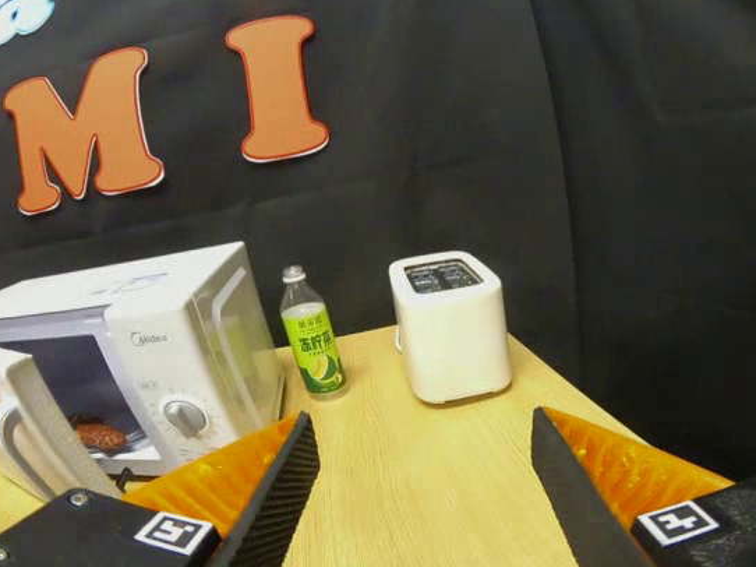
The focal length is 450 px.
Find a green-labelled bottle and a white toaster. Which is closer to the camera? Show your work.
Green-labelled bottle: pixel (310, 348), depth ~ 54.8 cm
White toaster: pixel (451, 326), depth ~ 48.0 cm
Compare the depths: 48.0 < 54.8
Closer to the camera: white toaster
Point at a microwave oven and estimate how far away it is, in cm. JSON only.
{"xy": [131, 337], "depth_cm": 30.5}
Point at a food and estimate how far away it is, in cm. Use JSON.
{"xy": [96, 432], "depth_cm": 37.1}
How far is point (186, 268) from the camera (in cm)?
45.2
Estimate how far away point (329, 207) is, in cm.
84.5
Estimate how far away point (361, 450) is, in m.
0.427
